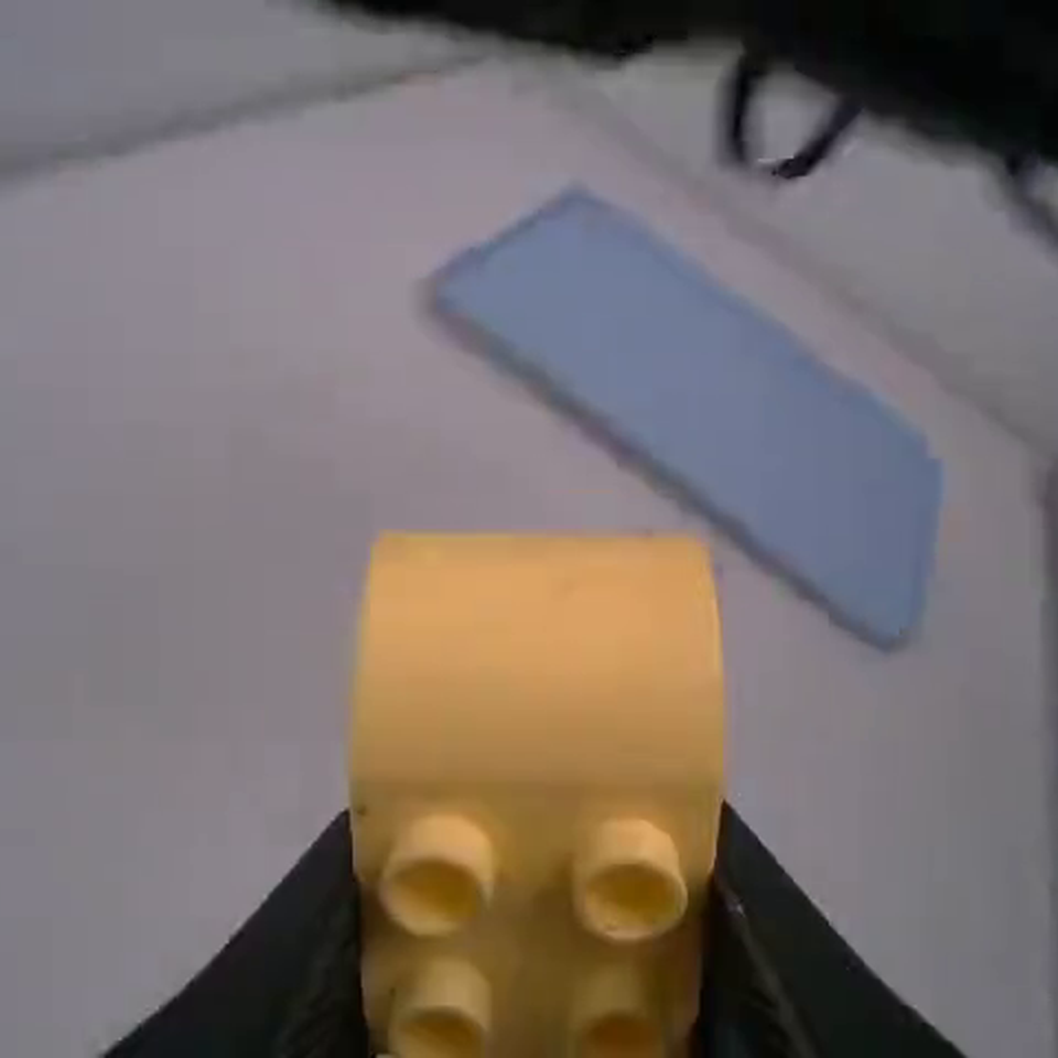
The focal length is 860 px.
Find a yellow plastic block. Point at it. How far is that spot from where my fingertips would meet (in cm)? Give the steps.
Where the fingertips would meet: at (534, 849), depth ≈ 9.5 cm
Yellow plastic block: at (538, 660), depth ≈ 7.4 cm
Ahead = object depth − fingertip depth = 7.4 − 9.5 = -2.1 cm
Right of the fingertips ≈ 0.0 cm
Down from the fingertips ≈ -2.4 cm
Total distance = √(ahead² + right² + down²) = √((-2.1)² + 0.0² + (-2.4)²) = 3.2 cm
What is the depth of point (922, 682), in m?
0.541
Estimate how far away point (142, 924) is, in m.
0.266
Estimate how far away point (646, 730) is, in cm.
7.3
